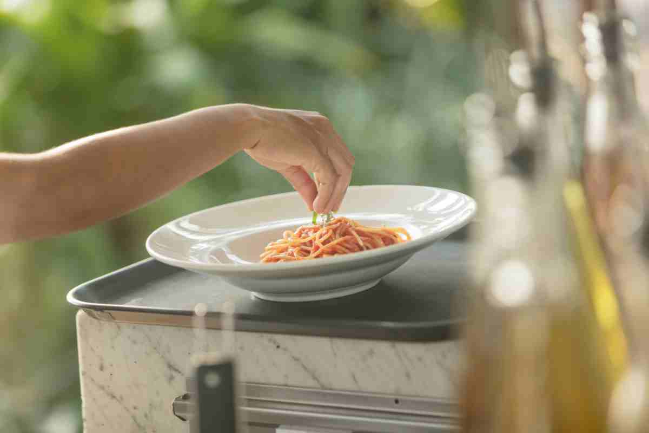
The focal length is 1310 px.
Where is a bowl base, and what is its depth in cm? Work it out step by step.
Location: (317, 294)
Opposite edges: (255, 296), (377, 283)
Span in pixels = sqrt((377 - 255)**2 + (296 - 283)**2) = 123 px
True span ~ 10.8 cm
Distance from the camera = focal length * true span / span in pixels = 1310 * 10.8 / 123 = 115.0 cm
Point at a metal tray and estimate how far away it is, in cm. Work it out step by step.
Location: (353, 315)
Opposite edges: (67, 299), (463, 295)
Span in pixels = sqrt((463 - 67)**2 + (299 - 295)**2) = 396 px
True span ~ 35.2 cm
Distance from the camera = focal length * true span / span in pixels = 1310 * 35.2 / 396 = 116.4 cm
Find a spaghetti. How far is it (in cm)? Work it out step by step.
Location: (331, 240)
Opposite edges: (259, 256), (406, 231)
Span in pixels = sqrt((406 - 259)**2 + (256 - 231)**2) = 149 px
True span ~ 14.1 cm
Distance from the camera = focal length * true span / span in pixels = 1310 * 14.1 / 149 = 124.0 cm
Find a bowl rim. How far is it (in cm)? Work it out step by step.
Location: (314, 262)
Opposite edges: (150, 254), (472, 218)
Span in pixels = sqrt((472 - 150)**2 + (254 - 218)**2) = 324 px
True span ~ 27.3 cm
Distance from the camera = focal length * true span / span in pixels = 1310 * 27.3 / 324 = 110.4 cm
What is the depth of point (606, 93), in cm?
73.9
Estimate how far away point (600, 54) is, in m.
0.739
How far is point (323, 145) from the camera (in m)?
1.234
